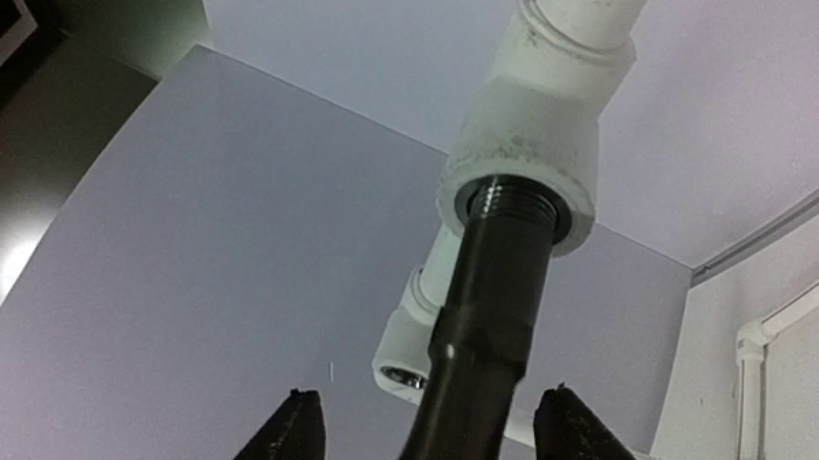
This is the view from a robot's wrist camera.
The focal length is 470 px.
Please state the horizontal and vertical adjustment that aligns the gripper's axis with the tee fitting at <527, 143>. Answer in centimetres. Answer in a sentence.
Aligning the claw with the tee fitting at <527, 143> in the gripper's own frame takes 2.0 centimetres right and 4.9 centimetres up.

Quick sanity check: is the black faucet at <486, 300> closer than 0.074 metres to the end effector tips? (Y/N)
Y

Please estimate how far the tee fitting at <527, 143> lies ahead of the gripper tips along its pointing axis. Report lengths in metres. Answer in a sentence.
To be level with the tee fitting at <527, 143>, the gripper must still advance 0.034 metres.

